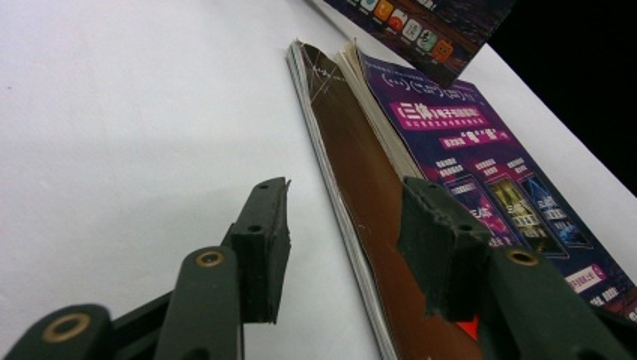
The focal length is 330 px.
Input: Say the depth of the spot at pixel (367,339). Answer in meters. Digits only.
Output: 0.135
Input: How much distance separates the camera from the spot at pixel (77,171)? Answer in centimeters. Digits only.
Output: 12.2
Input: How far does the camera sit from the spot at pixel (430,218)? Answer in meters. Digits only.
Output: 0.082
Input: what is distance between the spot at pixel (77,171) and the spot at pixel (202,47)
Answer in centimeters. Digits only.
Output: 11.1
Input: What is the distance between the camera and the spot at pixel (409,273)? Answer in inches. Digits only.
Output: 6.3
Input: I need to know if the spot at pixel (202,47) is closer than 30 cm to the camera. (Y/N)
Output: Y
